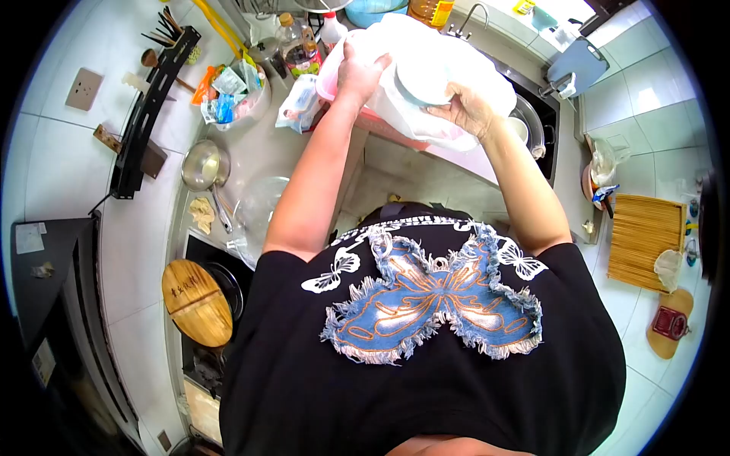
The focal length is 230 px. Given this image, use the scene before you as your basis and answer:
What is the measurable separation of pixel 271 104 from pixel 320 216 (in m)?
0.563

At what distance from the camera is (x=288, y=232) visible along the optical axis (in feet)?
1.019

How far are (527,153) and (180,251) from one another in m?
1.079

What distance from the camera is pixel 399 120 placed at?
0.350m

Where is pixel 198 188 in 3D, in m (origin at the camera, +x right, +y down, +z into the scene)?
(-0.505, -0.119, 0.595)

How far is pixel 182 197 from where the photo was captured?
66.8cm

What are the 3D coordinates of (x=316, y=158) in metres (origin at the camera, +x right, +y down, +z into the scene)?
(-0.060, -0.090, 0.299)

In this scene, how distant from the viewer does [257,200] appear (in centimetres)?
62.7

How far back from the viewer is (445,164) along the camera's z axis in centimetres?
142.7

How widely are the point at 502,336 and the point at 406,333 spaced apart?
77 mm

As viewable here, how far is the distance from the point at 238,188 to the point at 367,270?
612 mm

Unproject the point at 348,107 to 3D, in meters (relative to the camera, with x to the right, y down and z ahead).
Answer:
(-0.017, -0.163, 0.293)

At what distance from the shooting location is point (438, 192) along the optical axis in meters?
1.414

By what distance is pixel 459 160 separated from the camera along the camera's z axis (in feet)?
2.189

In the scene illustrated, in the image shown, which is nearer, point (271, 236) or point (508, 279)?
point (508, 279)

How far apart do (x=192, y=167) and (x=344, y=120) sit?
0.653m

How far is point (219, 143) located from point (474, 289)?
0.842 meters

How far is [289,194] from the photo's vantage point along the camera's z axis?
308 millimetres

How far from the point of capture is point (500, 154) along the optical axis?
0.306 metres
